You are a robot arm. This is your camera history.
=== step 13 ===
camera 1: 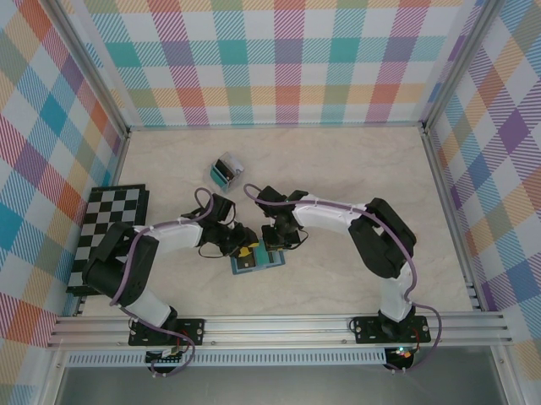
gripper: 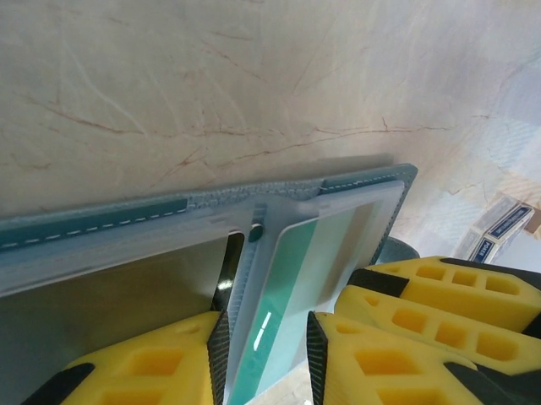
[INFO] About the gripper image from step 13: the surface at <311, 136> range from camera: 9 centimeters
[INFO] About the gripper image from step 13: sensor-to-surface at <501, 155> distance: 24 centimeters
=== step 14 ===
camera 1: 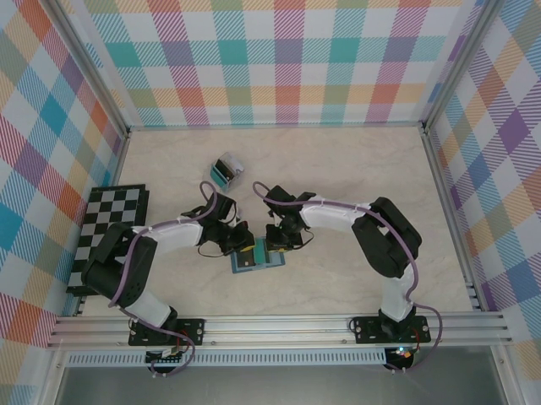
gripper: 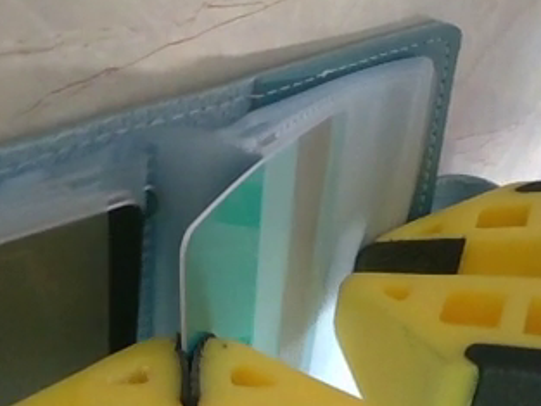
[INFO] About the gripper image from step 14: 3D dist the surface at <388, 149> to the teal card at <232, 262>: 5 centimeters
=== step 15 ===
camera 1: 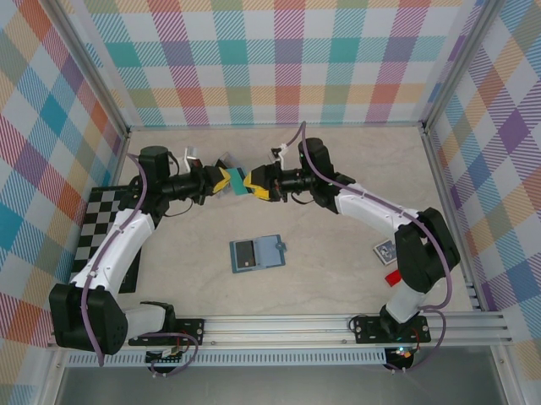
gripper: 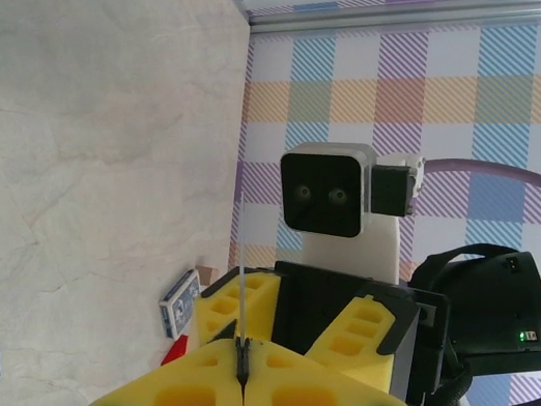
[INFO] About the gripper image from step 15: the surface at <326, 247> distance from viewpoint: 22 centimeters
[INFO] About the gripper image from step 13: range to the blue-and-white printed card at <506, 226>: 37 centimeters
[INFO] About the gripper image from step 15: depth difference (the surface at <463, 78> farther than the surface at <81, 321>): 38 centimeters
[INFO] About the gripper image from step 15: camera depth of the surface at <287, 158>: 20 centimeters
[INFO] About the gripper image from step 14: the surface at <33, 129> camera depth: 8 centimeters
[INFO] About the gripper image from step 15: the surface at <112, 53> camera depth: 42 centimeters
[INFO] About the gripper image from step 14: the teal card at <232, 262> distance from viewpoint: 11 centimeters
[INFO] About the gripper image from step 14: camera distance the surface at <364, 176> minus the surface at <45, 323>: 4 centimeters
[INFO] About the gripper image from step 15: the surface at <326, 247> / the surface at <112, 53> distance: 34 centimeters
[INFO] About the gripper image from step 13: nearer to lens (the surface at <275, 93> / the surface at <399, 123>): the surface at <275, 93>
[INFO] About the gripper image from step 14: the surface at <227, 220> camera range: 11 centimeters
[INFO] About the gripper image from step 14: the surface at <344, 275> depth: 15 centimeters
